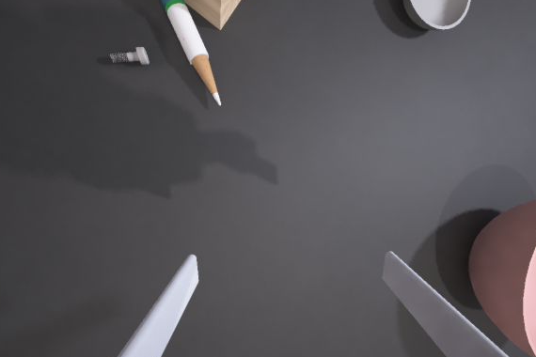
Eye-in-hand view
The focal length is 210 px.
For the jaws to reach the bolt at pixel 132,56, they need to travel 11 centimeters left, 12 centimeters up and 9 centimeters forward.
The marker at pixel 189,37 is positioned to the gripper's left.
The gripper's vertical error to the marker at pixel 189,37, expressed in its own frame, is 14 centimeters up.
